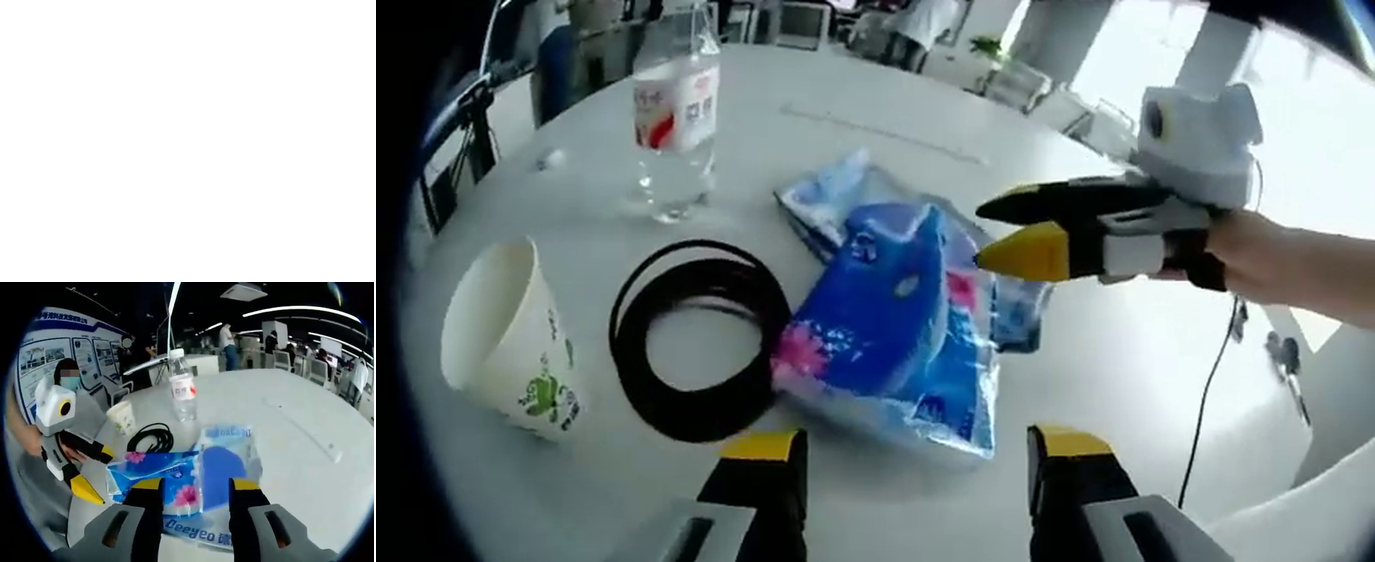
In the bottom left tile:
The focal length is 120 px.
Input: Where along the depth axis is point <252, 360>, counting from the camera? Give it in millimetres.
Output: Roughly 3903 mm from the viewpoint.
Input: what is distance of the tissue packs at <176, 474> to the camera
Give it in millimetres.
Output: That's 145 mm.
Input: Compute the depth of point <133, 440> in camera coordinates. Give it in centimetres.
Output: It's 27.0 cm away.
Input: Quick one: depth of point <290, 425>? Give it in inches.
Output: It's roughly 9.4 in from the lens.
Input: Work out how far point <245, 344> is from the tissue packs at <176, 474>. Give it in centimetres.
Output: The distance is about 528.9 cm.
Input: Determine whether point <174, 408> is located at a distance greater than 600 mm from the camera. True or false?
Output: false
